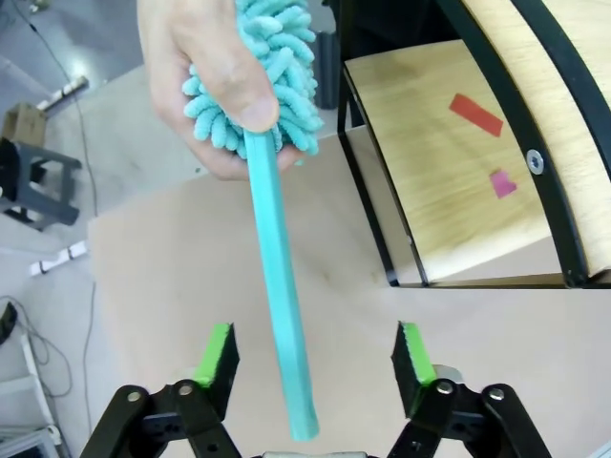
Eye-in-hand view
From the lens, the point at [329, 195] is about 42.6 centimeters away.
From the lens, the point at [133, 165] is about 143.7 centimeters away.
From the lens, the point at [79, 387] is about 126.2 centimeters away.
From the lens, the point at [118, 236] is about 43.7 centimeters away.
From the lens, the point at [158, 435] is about 8.7 centimeters away.
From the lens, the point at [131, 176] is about 143.0 centimeters away.
